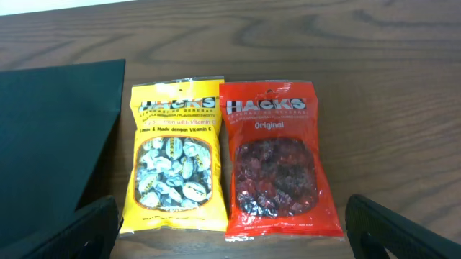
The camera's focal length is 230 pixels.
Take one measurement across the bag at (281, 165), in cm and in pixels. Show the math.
Actual span ≈ 16.3 cm
Opposite edges: (278, 81), (284, 233)
Span in the image = √((284 − 278)² + (233 − 81)²) = 152 px
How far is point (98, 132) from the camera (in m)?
0.275
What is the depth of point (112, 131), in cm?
29.2
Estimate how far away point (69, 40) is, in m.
0.343
